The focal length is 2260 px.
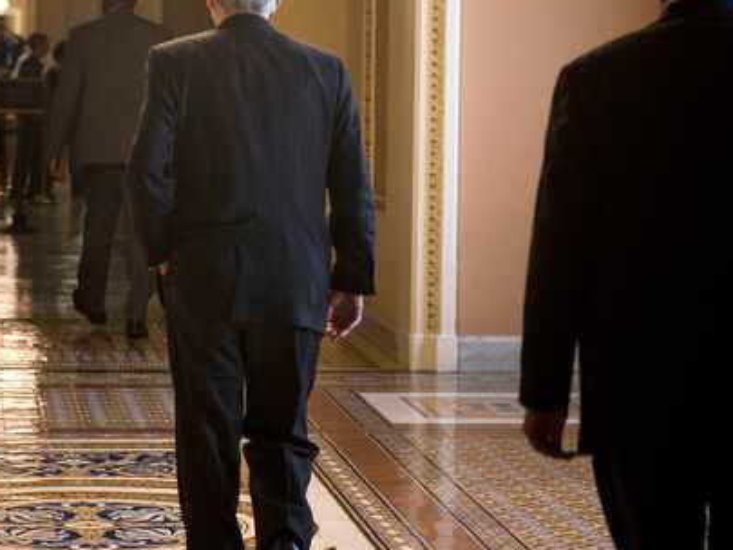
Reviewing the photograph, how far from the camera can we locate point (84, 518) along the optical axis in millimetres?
6289

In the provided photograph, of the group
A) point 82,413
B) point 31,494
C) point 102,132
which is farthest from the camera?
point 102,132

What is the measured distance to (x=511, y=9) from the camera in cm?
951

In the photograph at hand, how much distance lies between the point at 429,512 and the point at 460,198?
3190 millimetres

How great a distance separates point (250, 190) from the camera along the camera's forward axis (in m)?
4.77

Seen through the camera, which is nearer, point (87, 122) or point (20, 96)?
point (87, 122)

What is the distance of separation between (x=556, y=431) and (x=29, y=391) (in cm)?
555

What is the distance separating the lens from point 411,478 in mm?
7051

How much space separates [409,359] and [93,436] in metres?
2.22

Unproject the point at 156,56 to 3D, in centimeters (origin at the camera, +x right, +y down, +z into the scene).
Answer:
(-45, -47, 485)

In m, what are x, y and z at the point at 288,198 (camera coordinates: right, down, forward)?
(-0.17, -0.16, 4.80)

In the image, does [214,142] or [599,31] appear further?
[599,31]

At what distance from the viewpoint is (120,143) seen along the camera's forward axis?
34.6ft

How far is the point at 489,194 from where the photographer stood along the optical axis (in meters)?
9.54

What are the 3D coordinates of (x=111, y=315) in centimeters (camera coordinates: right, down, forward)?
(-130, 21, 1149)

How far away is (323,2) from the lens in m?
11.2

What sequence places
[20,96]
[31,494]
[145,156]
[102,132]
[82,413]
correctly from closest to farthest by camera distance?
[145,156] → [31,494] → [82,413] → [102,132] → [20,96]

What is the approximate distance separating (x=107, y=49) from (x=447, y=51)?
1.97 m

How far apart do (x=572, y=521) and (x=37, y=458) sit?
5.99ft

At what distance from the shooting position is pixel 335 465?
23.8 ft

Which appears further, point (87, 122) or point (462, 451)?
point (87, 122)

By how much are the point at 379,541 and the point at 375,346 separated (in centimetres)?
426

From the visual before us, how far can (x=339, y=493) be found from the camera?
678 centimetres
